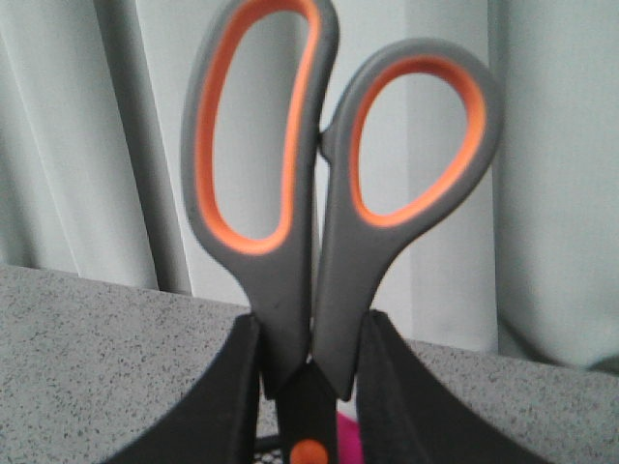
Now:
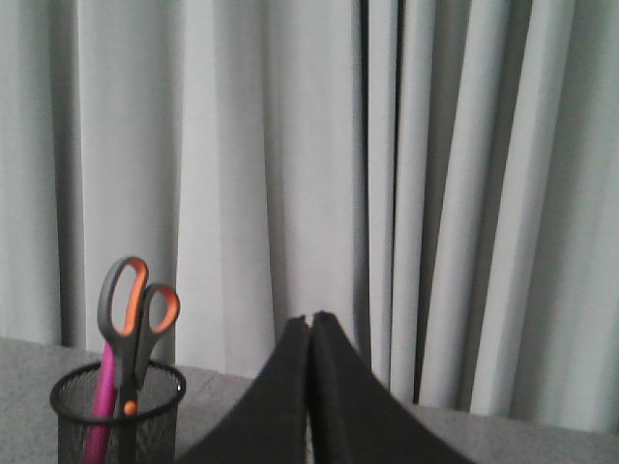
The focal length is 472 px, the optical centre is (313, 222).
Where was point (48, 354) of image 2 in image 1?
[141, 305]
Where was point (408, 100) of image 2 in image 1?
out of view
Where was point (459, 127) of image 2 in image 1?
out of view
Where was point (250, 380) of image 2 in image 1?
[458, 350]
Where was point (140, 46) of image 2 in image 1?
out of view
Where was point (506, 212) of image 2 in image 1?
out of view
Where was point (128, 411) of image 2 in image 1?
out of view
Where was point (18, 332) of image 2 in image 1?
[97, 269]
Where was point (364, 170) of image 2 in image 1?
out of view
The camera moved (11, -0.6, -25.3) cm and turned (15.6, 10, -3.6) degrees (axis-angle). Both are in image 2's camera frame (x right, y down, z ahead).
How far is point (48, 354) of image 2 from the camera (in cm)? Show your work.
Match in image 1: (141, 305)
Lens distortion: small
Corrected for the turn = (141, 305) rotated by (-15.6, -10, 3.6) degrees = (7, 446)
Disparity in y = 446 - 354 = 92 px
Pixels from centre = 446 - 222 = 224 px
Depth = (focal length * move down - pixels from centre * move ahead) / disparity = (472 * (-0.6) - 224 * (-25.3)) / 92 = (-283.2 - (-5667.2)) / 92 = 5384 / 92 = 58.5 cm
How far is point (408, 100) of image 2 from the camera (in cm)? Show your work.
Match in image 1: out of view, so can't triangulate
Depth: about 50.9 cm
